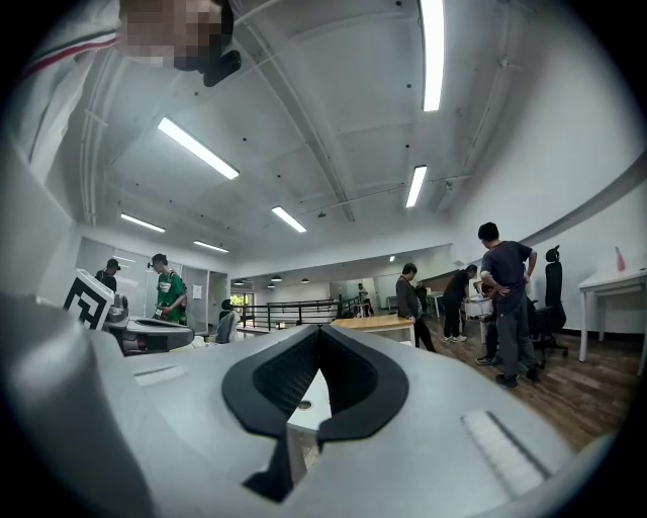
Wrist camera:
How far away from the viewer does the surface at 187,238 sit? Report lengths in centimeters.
378.8
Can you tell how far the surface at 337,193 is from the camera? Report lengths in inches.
121.9
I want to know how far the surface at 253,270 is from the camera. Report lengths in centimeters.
496.0
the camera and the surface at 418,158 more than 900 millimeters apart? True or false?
true
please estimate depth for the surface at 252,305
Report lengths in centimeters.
463.2
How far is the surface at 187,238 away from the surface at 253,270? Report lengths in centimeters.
239.5
